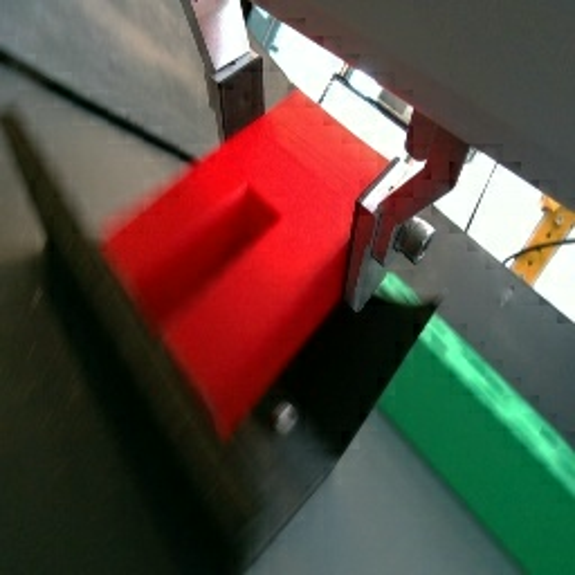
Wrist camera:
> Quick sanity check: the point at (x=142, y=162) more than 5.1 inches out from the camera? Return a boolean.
true
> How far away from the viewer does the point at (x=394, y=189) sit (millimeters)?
108 millimeters
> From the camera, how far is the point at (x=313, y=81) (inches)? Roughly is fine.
116 inches
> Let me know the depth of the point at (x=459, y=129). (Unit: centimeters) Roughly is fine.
7 centimeters
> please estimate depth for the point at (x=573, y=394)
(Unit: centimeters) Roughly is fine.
45 centimeters
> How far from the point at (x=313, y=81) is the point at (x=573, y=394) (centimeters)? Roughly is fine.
288 centimeters
